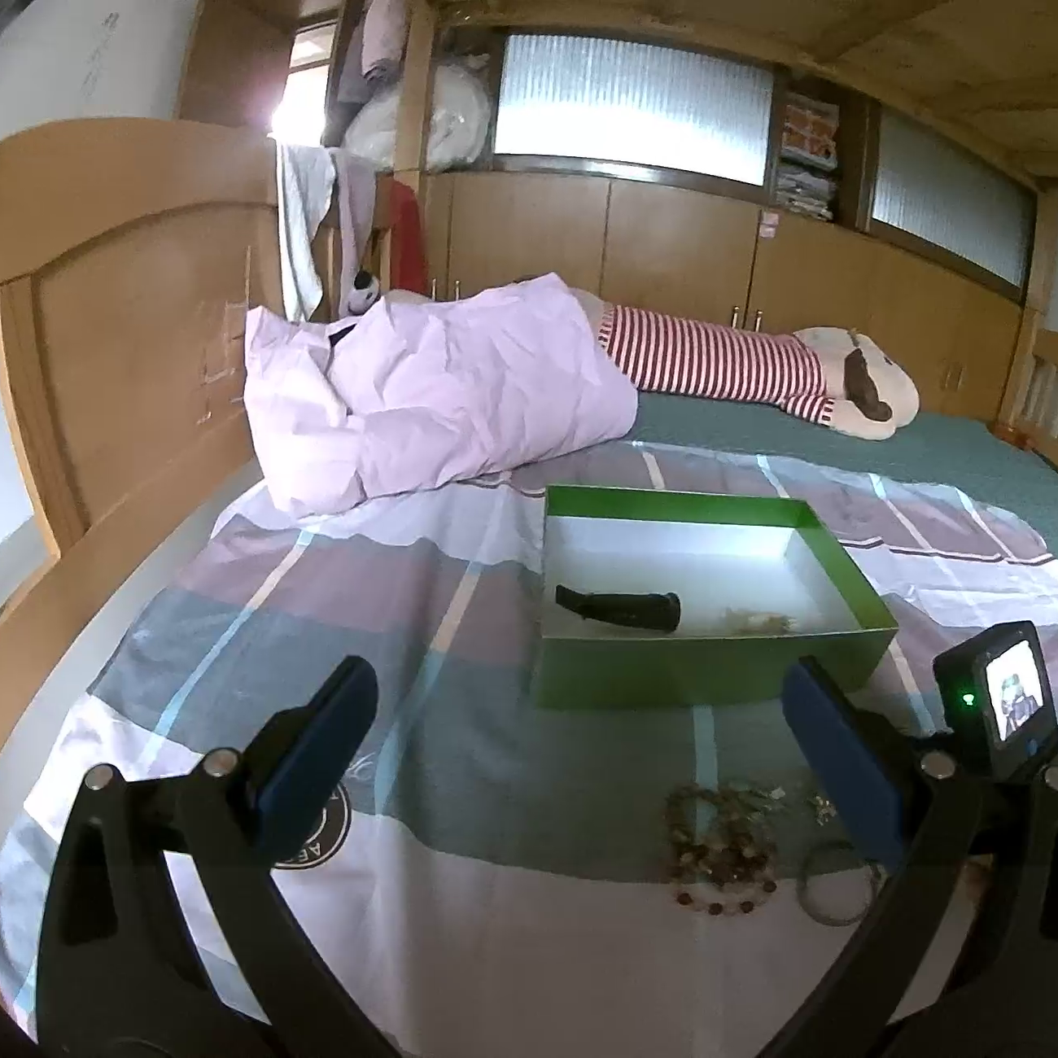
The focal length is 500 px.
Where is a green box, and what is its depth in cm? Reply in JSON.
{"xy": [706, 664], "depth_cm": 31.9}
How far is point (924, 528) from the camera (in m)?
0.613
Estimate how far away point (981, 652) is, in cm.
18.0
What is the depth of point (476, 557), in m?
0.478
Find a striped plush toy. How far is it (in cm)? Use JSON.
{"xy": [740, 362], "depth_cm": 99.7}
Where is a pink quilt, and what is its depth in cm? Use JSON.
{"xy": [431, 400], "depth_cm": 57.4}
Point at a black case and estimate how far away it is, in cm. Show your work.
Position in the image: (618, 609)
Endpoints: (557, 604), (680, 613)
Size in the image = √((680 − 557)² + (613 − 604)²) = 123 px
Actual size ≈ 10.4 cm
Distance = focal length × actual size ÷ size in the image = 500 × 10.4 ÷ 123 = 42.3 cm
